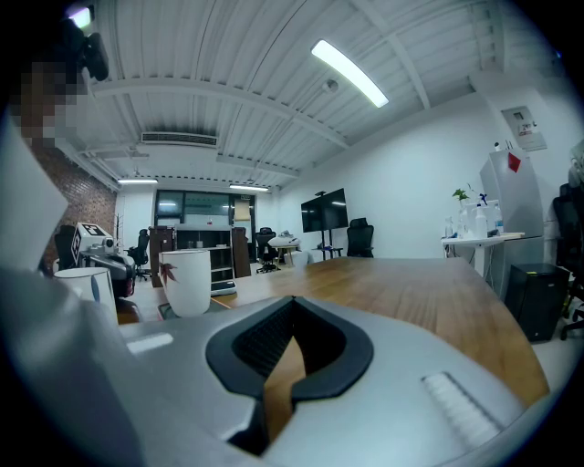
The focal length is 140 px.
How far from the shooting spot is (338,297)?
254 millimetres

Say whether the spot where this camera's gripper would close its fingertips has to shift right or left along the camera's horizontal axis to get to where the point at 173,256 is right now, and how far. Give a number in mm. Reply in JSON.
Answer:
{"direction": "left", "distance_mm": 151}

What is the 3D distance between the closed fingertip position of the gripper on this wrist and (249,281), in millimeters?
328

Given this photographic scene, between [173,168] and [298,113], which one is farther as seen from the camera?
[173,168]

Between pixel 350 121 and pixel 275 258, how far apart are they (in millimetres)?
3488

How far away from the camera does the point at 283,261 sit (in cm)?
364.9

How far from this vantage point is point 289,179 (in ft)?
15.153

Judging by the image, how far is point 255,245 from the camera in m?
4.846

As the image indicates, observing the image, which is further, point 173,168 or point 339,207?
point 173,168

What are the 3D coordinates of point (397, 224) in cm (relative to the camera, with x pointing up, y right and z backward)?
(7.2, 164.9, -191.6)

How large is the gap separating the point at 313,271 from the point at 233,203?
15.714 ft

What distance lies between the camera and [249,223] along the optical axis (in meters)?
4.776

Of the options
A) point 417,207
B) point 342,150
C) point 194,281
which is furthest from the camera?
point 342,150

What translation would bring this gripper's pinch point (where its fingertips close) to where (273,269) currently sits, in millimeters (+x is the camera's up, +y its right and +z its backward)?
(-931, -523, -3144)

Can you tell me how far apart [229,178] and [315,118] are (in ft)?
10.938

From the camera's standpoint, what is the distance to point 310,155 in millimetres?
3283

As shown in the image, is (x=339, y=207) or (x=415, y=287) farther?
(x=339, y=207)

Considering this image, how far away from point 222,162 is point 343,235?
128.86 inches

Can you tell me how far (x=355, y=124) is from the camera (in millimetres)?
2138

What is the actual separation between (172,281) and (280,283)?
274 millimetres

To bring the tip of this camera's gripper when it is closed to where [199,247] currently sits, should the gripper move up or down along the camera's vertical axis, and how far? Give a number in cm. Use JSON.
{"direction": "down", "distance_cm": 19.8}

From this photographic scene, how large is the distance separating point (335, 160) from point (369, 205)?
1415 millimetres

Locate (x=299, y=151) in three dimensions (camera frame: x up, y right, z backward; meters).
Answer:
(1.916, 0.117, -3.130)

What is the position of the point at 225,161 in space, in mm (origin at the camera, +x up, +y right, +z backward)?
(1654, -1695, -2962)

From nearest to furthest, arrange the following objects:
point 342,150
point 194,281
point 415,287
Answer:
point 194,281, point 415,287, point 342,150

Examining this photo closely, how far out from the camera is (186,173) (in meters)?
3.365

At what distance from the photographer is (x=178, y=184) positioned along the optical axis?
139.51 inches
